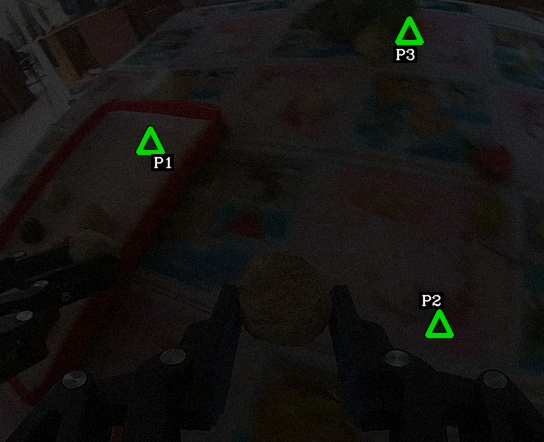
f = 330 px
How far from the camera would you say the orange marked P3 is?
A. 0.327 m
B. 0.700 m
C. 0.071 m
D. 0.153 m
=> A
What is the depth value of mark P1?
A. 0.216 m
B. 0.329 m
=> B
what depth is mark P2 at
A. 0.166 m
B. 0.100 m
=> A
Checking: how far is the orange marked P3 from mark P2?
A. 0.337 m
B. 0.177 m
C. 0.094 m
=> A
